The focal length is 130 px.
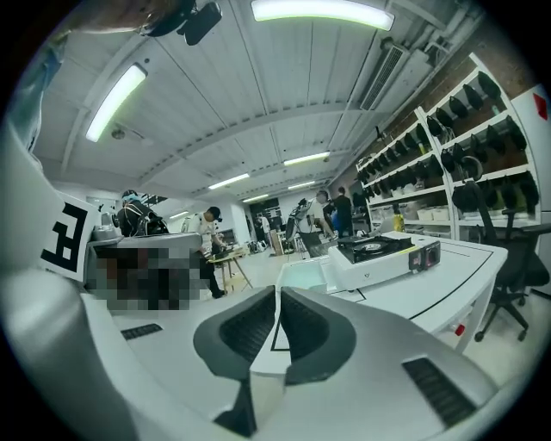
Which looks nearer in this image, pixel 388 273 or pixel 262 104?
pixel 388 273

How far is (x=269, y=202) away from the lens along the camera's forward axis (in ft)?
17.181

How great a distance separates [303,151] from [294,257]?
10.562ft

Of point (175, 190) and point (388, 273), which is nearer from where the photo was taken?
point (388, 273)

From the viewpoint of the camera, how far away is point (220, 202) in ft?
17.170

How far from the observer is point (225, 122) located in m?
1.892

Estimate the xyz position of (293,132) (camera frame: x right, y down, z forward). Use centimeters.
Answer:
(35.8, -205.0, 261.7)

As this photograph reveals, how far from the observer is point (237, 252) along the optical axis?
2.079 meters

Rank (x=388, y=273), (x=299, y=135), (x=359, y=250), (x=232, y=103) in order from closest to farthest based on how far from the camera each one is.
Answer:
(x=388, y=273)
(x=359, y=250)
(x=232, y=103)
(x=299, y=135)

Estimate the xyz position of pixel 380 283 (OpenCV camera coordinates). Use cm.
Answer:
(31.4, 19.0, 30.9)

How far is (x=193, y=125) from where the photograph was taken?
1681mm

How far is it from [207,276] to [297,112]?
329.7 centimetres

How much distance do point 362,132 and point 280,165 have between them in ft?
8.918

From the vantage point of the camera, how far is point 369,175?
2.474m

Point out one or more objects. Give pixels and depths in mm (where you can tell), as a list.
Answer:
- stove (379, 251): 368 mm
- pan (304, 274)

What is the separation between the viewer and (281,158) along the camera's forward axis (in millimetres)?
3859

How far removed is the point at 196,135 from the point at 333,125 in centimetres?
297.6

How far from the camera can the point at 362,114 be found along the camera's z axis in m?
2.081
